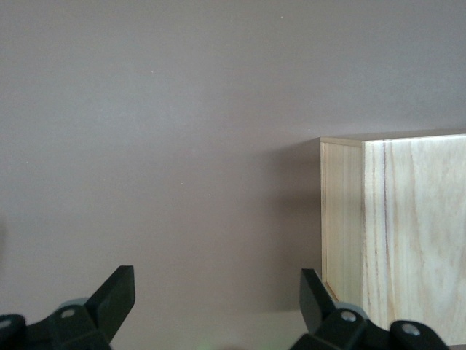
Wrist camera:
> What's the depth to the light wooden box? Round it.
Approx. 16 inches.
